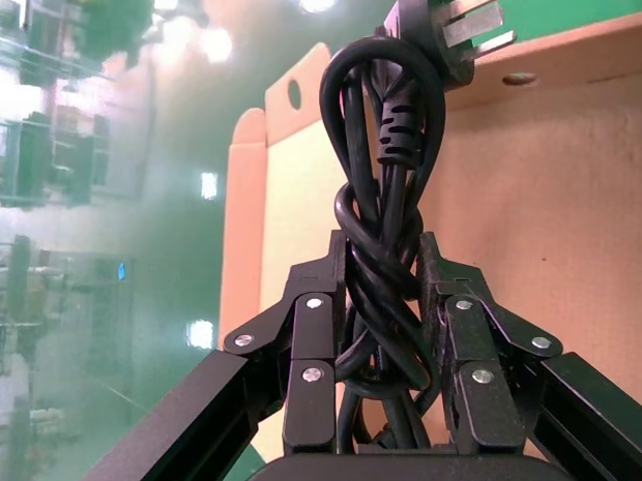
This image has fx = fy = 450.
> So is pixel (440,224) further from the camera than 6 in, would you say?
yep
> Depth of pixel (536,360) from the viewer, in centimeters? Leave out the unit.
10.1
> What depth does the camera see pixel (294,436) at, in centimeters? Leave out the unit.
8.3
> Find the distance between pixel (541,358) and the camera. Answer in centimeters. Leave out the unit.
10.1
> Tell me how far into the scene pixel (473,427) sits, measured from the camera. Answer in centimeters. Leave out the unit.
8.3
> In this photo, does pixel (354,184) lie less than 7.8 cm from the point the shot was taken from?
nope
